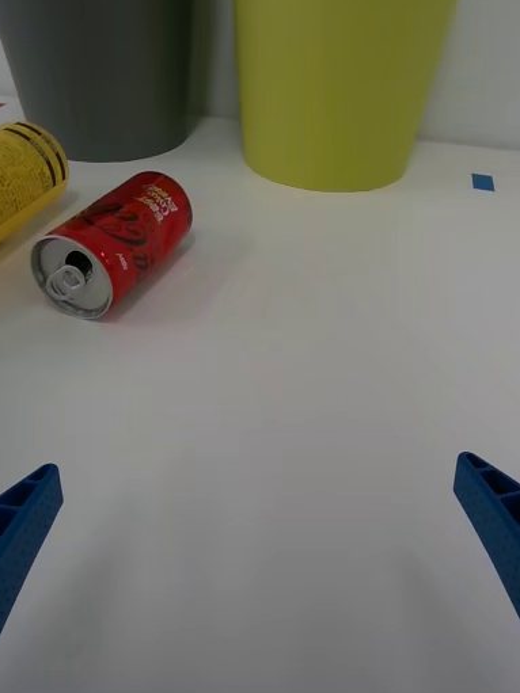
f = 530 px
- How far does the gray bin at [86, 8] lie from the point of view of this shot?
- 15.5in
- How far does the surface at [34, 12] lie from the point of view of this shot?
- 15.5in
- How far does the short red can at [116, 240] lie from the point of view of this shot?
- 11.4in
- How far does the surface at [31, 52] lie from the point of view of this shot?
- 16.5in
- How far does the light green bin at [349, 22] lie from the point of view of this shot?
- 14.1in
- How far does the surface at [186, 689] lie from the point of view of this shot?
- 6.6in
